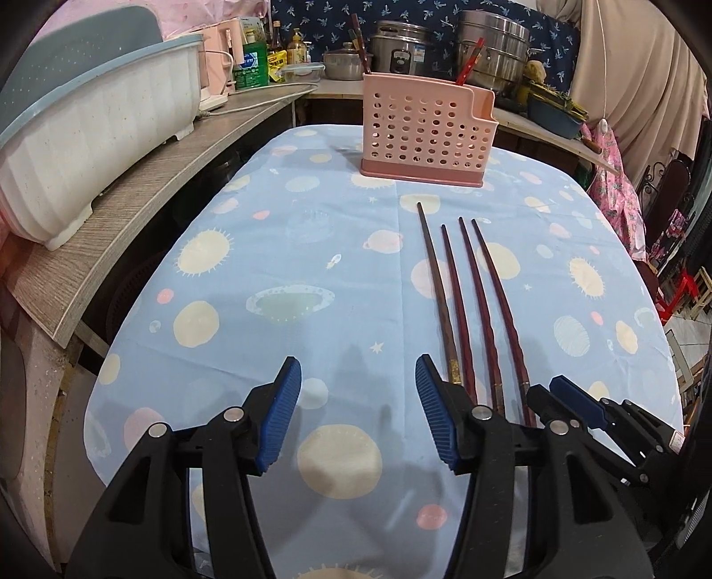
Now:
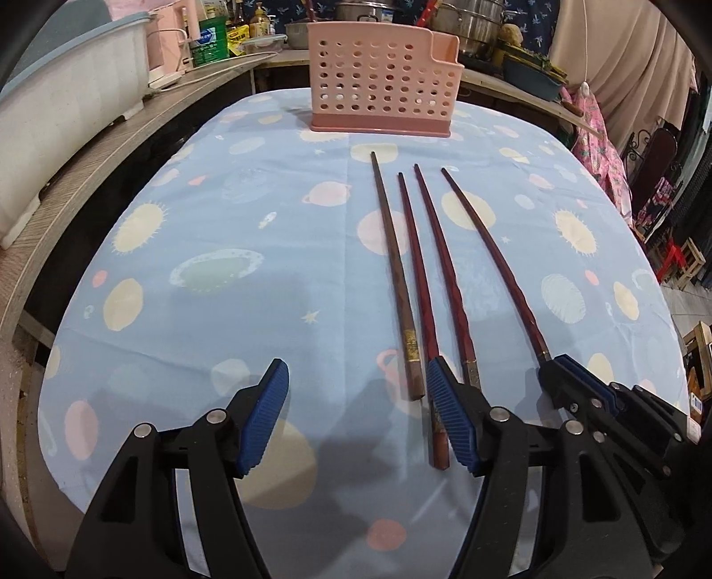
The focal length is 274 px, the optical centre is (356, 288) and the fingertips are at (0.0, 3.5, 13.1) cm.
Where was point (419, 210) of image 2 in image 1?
[461, 261]
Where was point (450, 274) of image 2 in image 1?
[486, 316]
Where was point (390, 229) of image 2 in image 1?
[437, 277]
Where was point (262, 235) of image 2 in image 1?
[329, 275]
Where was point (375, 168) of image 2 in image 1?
[422, 218]
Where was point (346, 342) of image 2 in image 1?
[405, 370]
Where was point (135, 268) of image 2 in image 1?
[206, 292]
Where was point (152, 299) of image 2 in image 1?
[228, 322]
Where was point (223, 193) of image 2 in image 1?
[287, 231]
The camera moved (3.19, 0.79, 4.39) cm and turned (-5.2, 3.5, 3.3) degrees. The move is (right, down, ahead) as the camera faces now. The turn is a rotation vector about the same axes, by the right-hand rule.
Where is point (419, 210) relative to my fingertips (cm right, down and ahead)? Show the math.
Same point in image 1: (461, 261)
Lens distortion: too large to triangulate
Depth ≈ 21.7 cm
Right of the camera ≈ 5.2 cm
Down from the camera ≈ -6.5 cm
Offset = (right, down, depth) - fingertips = (5.2, -6.5, 21.7) - (0.0, 3.5, 13.1) = (5.2, -10.0, 8.6) cm
Between the fingers? no
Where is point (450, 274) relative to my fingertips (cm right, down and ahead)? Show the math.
Same point in image 1: (486, 316)
Lens distortion: too large to triangulate
Depth ≈ 17.9 cm
Right of the camera ≈ 6.4 cm
Down from the camera ≈ -1.0 cm
Offset = (right, down, depth) - fingertips = (6.4, -1.0, 17.9) - (0.0, 3.5, 13.1) = (6.4, -4.5, 4.8) cm
Between the fingers? no
